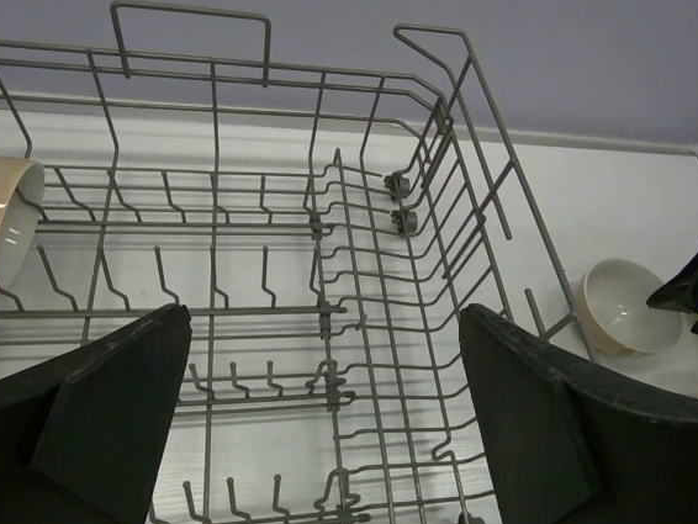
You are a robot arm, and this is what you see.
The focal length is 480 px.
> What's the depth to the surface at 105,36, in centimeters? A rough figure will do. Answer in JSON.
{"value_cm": 54}
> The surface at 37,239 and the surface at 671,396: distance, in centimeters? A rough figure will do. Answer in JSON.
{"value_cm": 54}
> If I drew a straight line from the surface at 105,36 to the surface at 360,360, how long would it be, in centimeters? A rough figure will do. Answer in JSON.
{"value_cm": 46}
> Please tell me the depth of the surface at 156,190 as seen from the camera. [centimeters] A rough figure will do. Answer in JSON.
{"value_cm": 53}
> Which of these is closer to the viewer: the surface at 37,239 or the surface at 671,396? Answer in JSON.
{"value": "surface at 671,396"}
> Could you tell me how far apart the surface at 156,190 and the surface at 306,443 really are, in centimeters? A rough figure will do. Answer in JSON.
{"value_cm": 32}
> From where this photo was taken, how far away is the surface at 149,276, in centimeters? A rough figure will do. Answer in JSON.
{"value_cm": 48}
